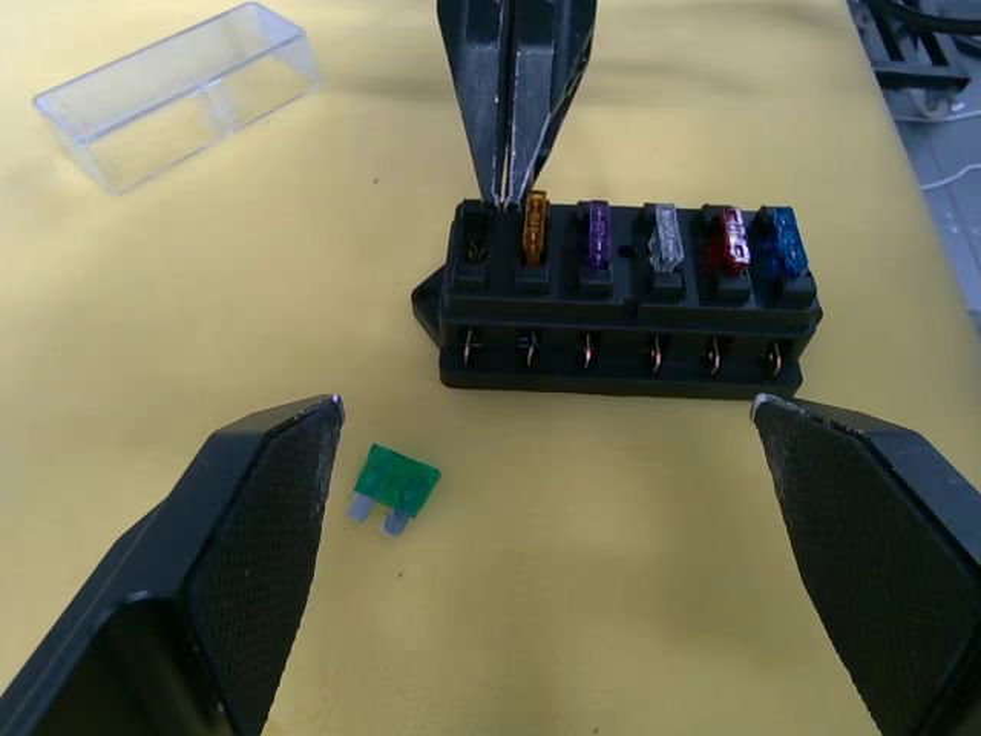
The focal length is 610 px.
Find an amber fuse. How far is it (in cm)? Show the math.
Position in the image: (535, 226)
Endpoints: (531, 266), (538, 191)
Apparent size = √((538 - 531)² + (266 - 191)²) = 75 px
True size ≈ 1.9 cm
Distance = focal length · true size / apparent size = 610 · 1.9 / 75 = 15.5 cm
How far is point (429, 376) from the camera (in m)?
0.18
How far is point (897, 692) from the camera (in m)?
0.07
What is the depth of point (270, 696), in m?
0.07
